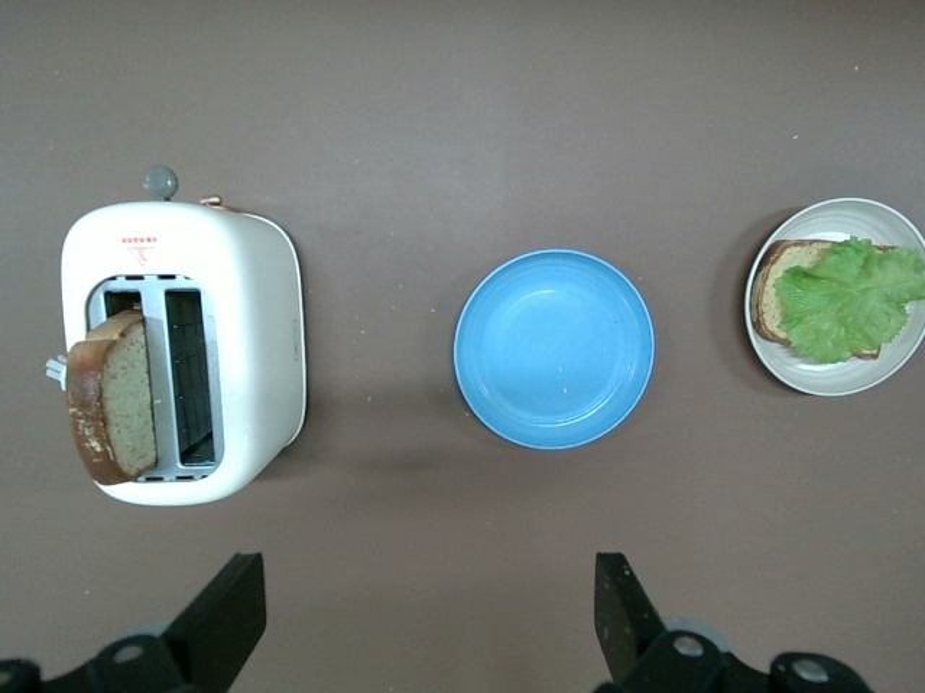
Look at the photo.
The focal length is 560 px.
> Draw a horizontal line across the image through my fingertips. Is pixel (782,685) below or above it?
In the image, pixel (782,685) is below the fingertips.
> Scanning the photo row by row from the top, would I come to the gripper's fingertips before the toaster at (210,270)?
No.
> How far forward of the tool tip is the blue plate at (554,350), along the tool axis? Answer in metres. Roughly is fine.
The fingertips would draw even with the blue plate at (554,350) after a forward move of 0.41 metres.
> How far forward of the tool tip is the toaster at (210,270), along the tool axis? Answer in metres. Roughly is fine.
The fingertips would draw even with the toaster at (210,270) after a forward move of 0.23 metres.
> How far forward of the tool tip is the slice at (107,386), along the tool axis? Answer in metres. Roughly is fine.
The fingertips would draw even with the slice at (107,386) after a forward move of 0.18 metres.
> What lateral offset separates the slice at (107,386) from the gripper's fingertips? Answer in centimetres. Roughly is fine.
The side-to-side move that centers the gripper on the slice at (107,386) is 21 centimetres left.
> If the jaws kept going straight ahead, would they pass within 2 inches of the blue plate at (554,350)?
no
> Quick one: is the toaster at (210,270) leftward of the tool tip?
yes
